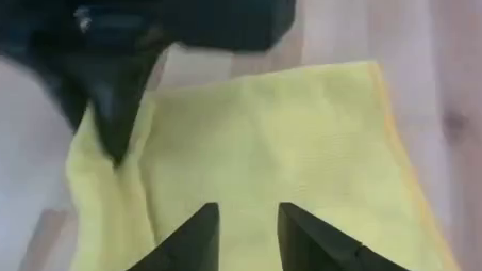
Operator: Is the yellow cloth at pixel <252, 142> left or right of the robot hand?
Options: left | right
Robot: right
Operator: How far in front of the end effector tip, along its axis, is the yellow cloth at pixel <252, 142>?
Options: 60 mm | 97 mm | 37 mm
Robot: 97 mm
